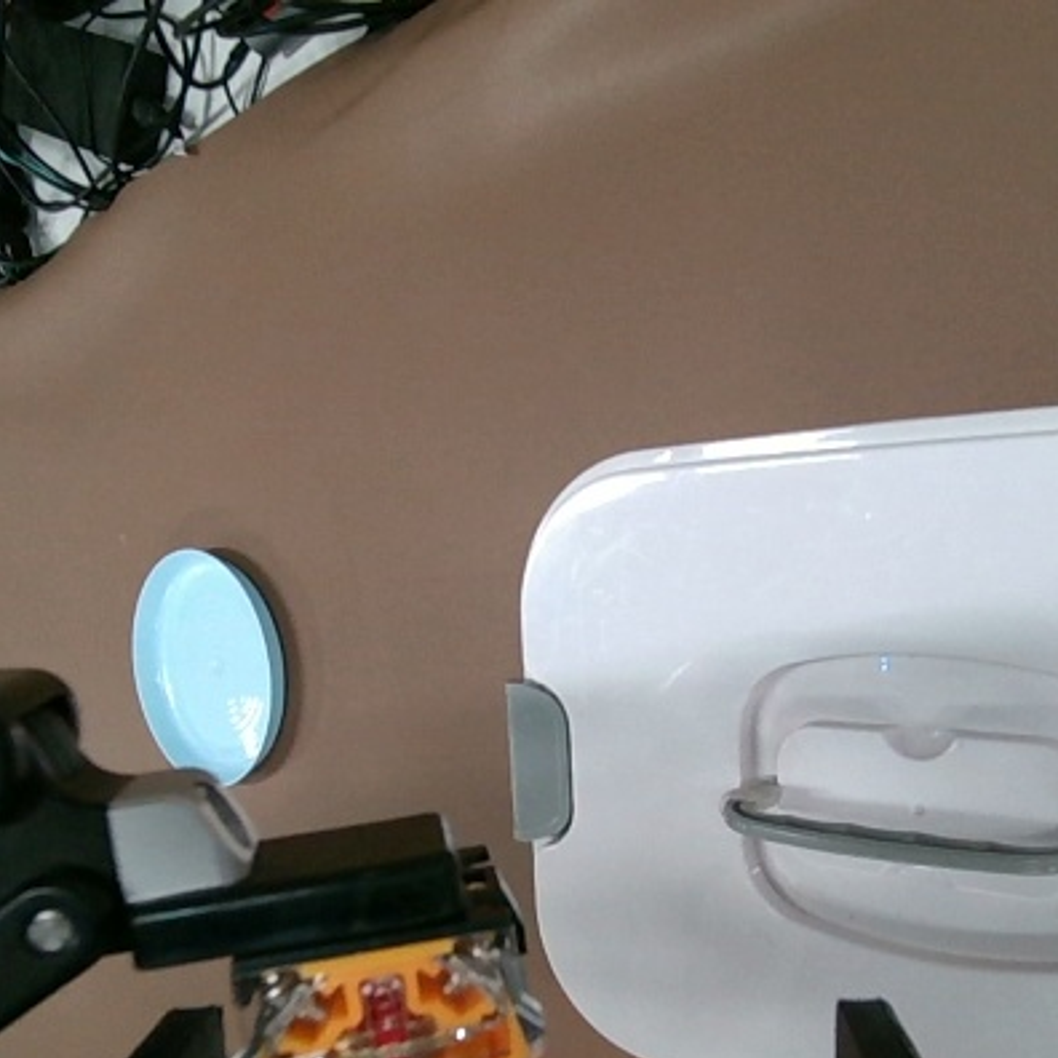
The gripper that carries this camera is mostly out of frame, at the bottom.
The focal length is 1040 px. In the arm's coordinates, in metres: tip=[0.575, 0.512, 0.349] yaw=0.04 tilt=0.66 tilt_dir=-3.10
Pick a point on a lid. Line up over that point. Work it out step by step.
Lid: at (1024, 728)
Where the gripper would land: (952, 770)
Gap right in the image ≈ 0.022 m
Gap up in the image ≈ 0.016 m
Image right, in the arm's axes = (cos(yaw), sin(yaw)) = (cos(0.04), sin(0.04)) = (0.999, 0.040)
Image up, in the arm's axes = (-sin(yaw), cos(yaw)) = (-0.040, 0.999)
Move = gap right * image right + gap up * image up = 0.022 * (0.999, 0.040) + 0.016 * (-0.040, 0.999) = (0.021, 0.017) m
Goal = tip + move = (0.575, 0.512) + (0.021, 0.017) = (0.596, 0.529) m
Distance to move = sqrt(0.021^2 + 0.017^2) = 0.027 m
Lined up already (within 0.02 m)? 0.027 >= 0.02, so no
